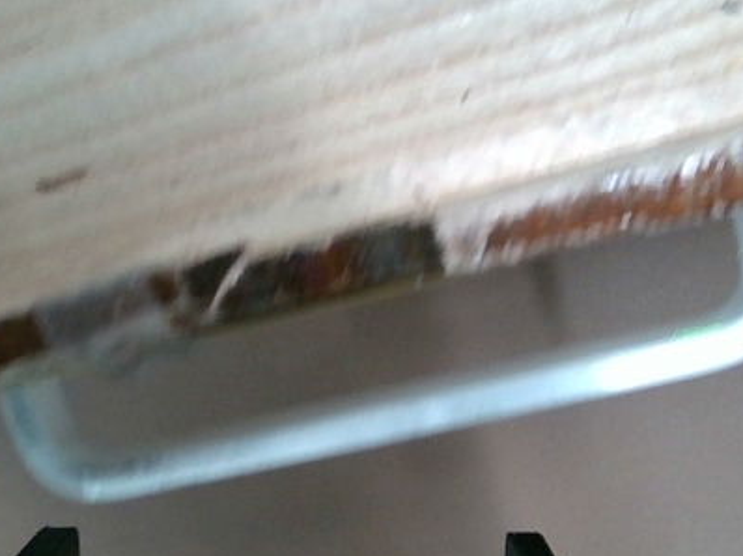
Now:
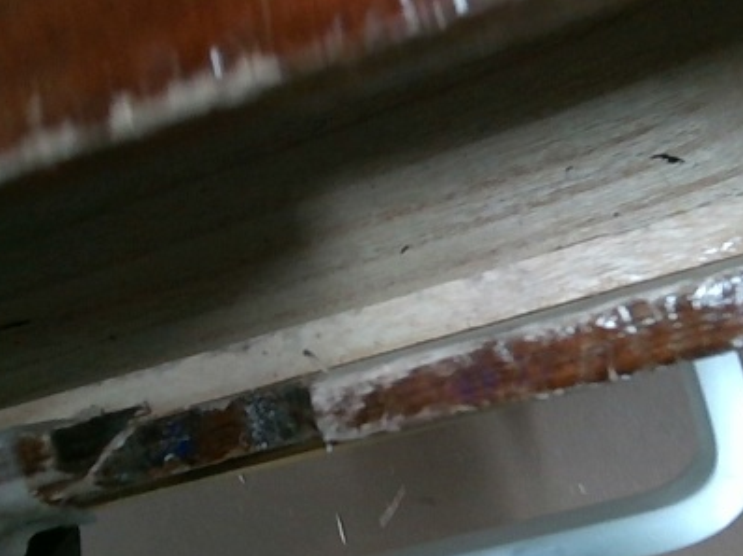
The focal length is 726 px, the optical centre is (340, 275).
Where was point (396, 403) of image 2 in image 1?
moved
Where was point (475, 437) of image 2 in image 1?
hidden
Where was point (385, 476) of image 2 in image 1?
hidden
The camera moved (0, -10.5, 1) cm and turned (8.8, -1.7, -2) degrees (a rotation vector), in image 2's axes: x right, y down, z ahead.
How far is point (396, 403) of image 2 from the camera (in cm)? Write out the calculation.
Same point in image 1: it moved, so can't triangulate
Depth by eye ≈ 9.6 cm
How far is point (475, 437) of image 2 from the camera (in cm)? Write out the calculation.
Same point in image 1: hidden, so can't triangulate
Depth by eye ≈ 28.0 cm
